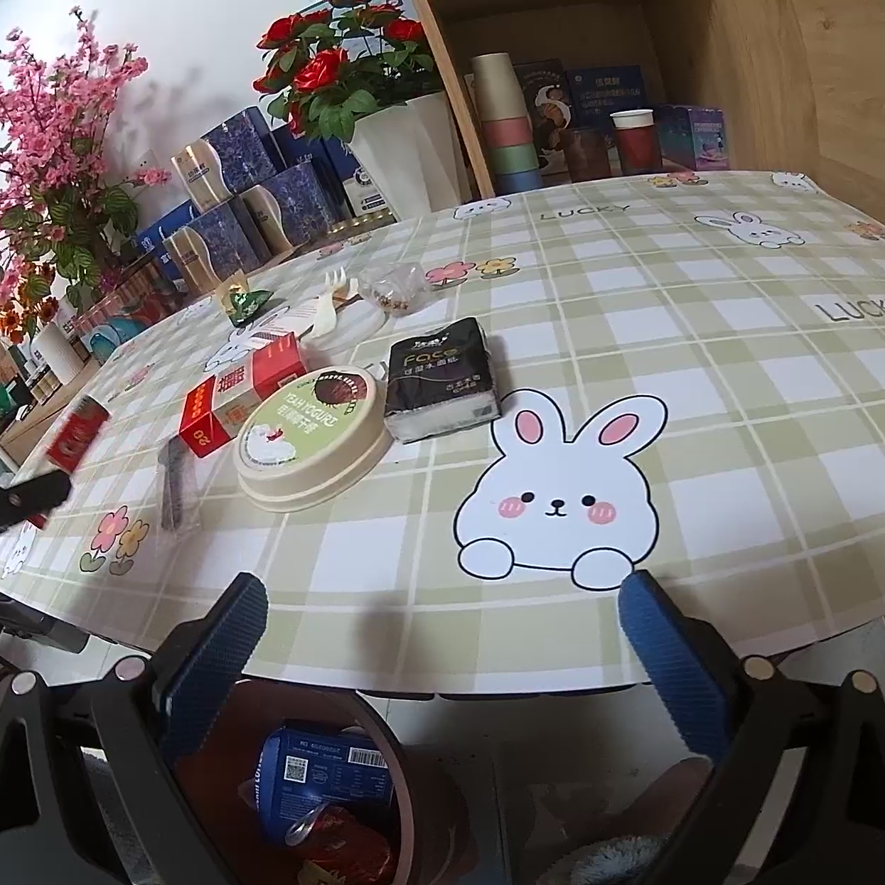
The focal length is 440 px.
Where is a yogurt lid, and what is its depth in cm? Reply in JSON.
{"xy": [312, 445], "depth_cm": 18.4}
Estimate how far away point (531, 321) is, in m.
0.239
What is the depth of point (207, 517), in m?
0.202
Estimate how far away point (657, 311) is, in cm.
21.3
